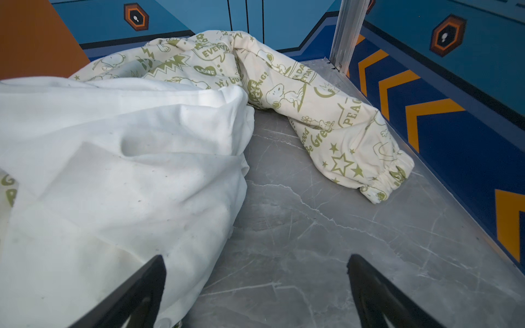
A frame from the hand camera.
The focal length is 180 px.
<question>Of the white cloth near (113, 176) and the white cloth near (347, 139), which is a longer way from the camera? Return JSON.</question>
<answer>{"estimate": "white cloth near (347, 139)"}</answer>
